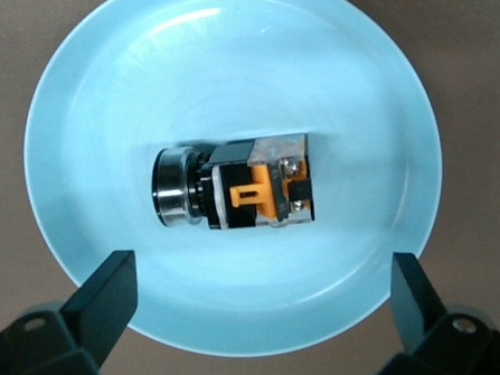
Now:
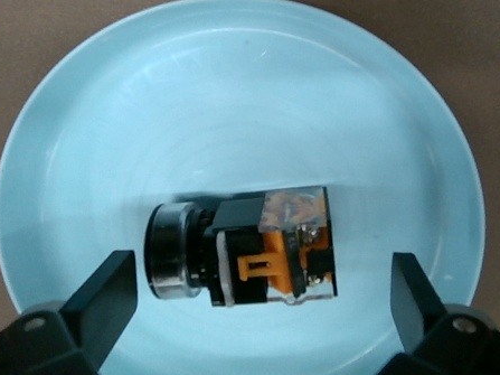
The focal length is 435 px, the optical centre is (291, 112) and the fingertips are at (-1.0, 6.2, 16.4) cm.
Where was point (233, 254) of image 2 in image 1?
[226, 184]
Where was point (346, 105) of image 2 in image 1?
[325, 64]
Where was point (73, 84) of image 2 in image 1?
[88, 46]
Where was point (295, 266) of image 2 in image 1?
[279, 195]
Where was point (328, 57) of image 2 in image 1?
[310, 21]
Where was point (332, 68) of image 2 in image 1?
[314, 31]
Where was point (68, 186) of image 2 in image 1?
[86, 137]
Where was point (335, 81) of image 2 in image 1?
[316, 43]
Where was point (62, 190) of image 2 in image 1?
[80, 141]
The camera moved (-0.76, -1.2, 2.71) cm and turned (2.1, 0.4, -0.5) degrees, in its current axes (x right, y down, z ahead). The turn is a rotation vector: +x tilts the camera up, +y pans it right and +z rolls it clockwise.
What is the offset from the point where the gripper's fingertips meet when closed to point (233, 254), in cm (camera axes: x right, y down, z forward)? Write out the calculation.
In image 1: (226, 184)
Lens distortion: small
With the camera's turn undone = (226, 184) rotated by (-2.1, -0.4, 0.5) degrees = (222, 200)
Shift in y = 200 - 254 = -54 px
Pixels from centre = 200 - 112 = 88 px
Depth = (focal length * move down - pixels from centre * move ahead) / shift = (435 * (-1.2) - 88 * 2.71) / (-54) = (-522 - 238.48) / (-54) = -760.48 / (-54) = 14.1 cm
Right of the camera = (x - centre x) * depth / focal length = (233 - 291) * 14.1 / 435 = -1.9 cm
Down from the camera = (y - centre y) * depth / focal length = (254 - 112) * 14.1 / 435 = 4.6 cm
Offset = (right, down, depth) - fingertips = (-1.9, 4.6, 14.1) - (-1.0, 6.2, 16.4) = (-0.9, -1.6, -2.3) cm
Between the fingers? no
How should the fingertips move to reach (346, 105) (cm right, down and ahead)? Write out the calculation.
In image 1: (325, 64)
Lens distortion: small
With the camera's turn undone = (325, 64) rotated by (-2.1, -0.4, 0.5) degrees = (322, 80)
Shift in y = 80 - 105 = -25 px
Pixels from centre = 80 - 112 = -32 px
Depth = (focal length * move down - pixels from centre * move ahead) / shift = (435 * (-1.2) - (-32) * 2.71) / (-25) = (-522 - (-86.72)) / (-25) = -435.28 / (-25) = 17.4 cm
Right of the camera = (x - centre x) * depth / focal length = (346 - 291) * 17.4 / 435 = 2.2 cm
Down from the camera = (y - centre y) * depth / focal length = (105 - 112) * 17.4 / 435 = -0.3 cm
Offset = (right, down, depth) - fingertips = (2.2, -0.3, 17.4) - (-1.0, 6.2, 16.4) = (3.2, -6.5, 1.0) cm
Between the fingers? no
